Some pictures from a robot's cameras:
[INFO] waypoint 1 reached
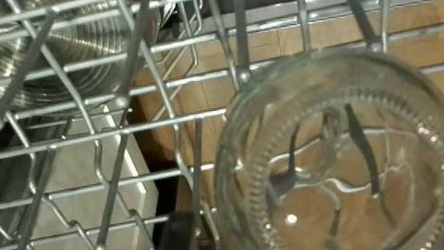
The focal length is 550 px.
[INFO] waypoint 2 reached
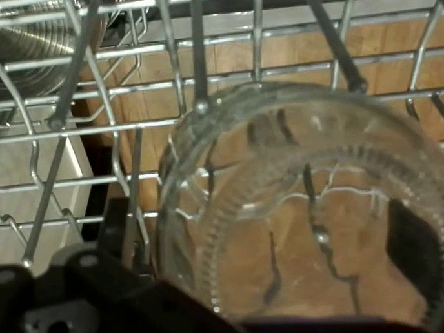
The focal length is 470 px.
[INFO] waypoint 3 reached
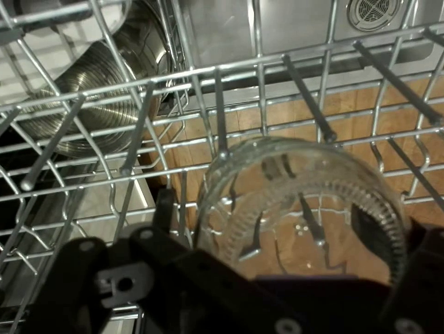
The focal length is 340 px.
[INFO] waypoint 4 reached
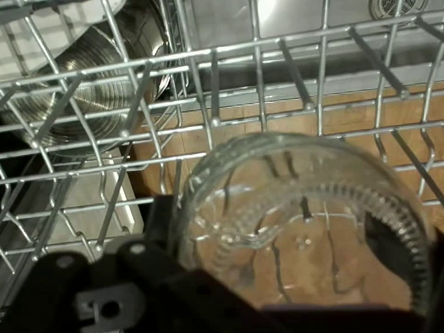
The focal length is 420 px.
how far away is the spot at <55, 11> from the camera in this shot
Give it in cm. 27.7 cm
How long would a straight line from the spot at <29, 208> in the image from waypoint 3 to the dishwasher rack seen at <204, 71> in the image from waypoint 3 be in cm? 18.4 cm
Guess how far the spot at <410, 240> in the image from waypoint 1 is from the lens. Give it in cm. 15.1 cm
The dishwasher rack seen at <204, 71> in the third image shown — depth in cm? 19.7 cm
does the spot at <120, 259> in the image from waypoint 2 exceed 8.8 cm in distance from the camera yep
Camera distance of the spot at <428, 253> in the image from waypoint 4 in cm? 12.9 cm
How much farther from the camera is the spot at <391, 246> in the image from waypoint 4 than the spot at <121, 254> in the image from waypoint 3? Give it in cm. 2.7 cm
